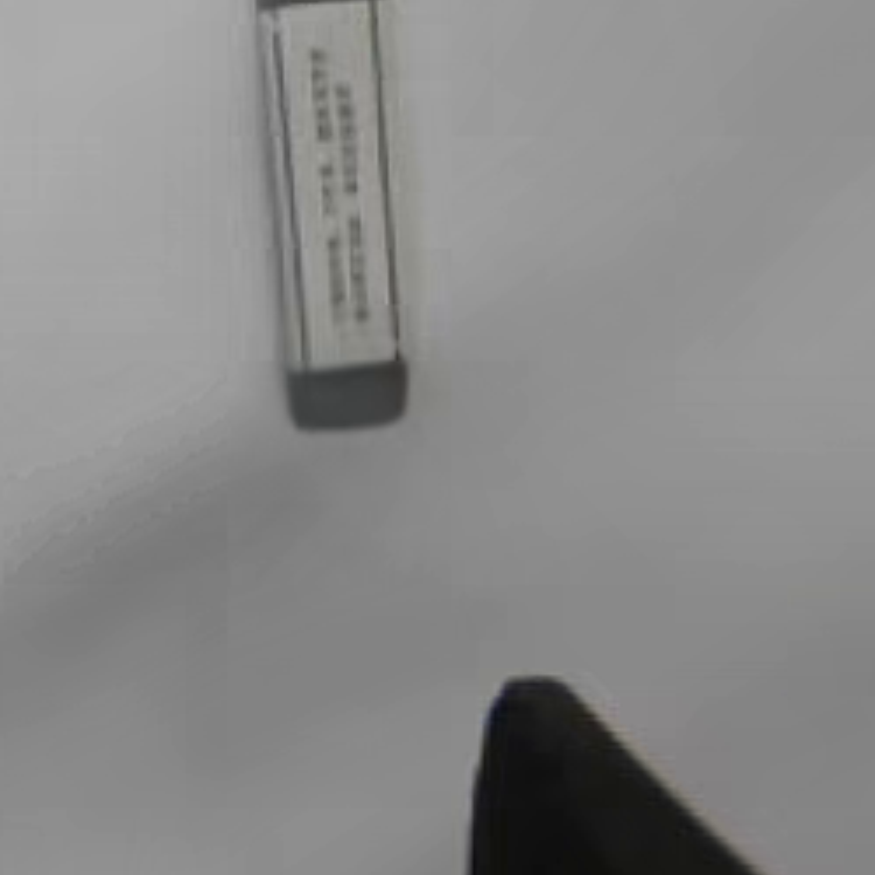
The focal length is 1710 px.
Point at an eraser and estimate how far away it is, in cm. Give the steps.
Location: (334, 166)
Edge pixels: (264, 172), (394, 165)
Size in pixels = √((394 - 264)² + (172 - 165)²) = 130 px
Actual size ≈ 1.6 cm
Distance = focal length · actual size / size in pixels = 1710 · 1.6 / 130 = 21.0 cm
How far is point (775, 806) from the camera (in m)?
0.24
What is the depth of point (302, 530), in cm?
22.2
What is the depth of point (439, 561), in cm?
22.4
